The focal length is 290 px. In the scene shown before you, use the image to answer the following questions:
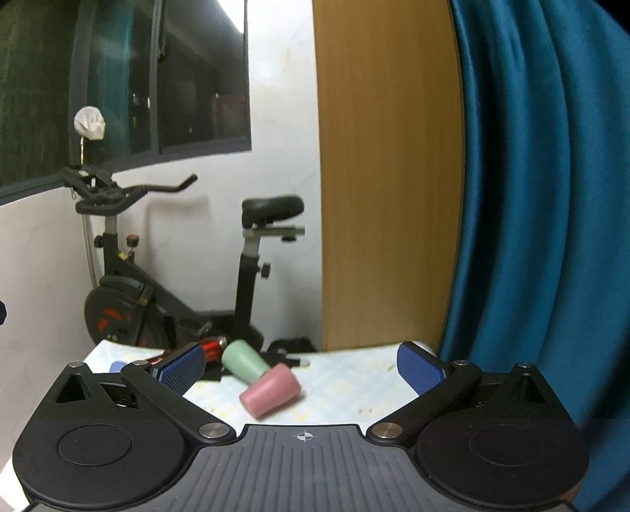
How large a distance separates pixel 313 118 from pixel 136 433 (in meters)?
1.20

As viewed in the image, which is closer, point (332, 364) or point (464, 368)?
point (464, 368)

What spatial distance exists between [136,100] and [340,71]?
3.921 feet

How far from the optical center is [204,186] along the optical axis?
3.804 ft

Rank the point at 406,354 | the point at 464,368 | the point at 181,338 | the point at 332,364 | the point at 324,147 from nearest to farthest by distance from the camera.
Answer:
the point at 464,368, the point at 406,354, the point at 324,147, the point at 332,364, the point at 181,338

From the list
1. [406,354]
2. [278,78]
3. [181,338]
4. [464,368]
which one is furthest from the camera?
[181,338]

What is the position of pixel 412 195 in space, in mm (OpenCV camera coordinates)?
(218, -165, 574)

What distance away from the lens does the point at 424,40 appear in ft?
1.45

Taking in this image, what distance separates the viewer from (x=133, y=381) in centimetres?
7.2

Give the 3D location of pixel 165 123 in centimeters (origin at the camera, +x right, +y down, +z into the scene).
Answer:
(-67.1, -71.0, 113.3)

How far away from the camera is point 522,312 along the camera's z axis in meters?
0.47

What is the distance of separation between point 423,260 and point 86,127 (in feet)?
5.12

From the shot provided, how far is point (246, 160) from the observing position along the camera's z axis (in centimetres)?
112.3

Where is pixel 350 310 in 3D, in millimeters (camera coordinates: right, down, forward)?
(97, 86, 671)

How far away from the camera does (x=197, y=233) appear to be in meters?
1.23

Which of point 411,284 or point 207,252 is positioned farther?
point 207,252

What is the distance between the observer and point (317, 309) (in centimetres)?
136.4

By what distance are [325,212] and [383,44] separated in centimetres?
38.7

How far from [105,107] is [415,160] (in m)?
1.53

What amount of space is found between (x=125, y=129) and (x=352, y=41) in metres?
1.25

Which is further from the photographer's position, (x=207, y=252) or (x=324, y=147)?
(x=207, y=252)

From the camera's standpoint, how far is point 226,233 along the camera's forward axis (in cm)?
122.8

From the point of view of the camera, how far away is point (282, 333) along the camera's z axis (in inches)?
55.10
